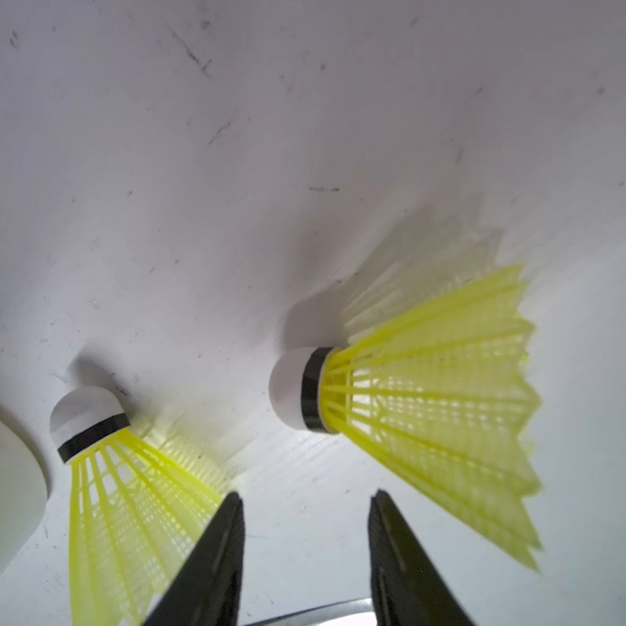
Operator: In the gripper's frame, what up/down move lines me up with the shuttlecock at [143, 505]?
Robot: 31 millimeters down
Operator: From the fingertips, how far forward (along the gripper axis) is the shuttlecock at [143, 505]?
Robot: 24 millimeters
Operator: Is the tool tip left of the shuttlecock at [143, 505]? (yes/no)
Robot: No
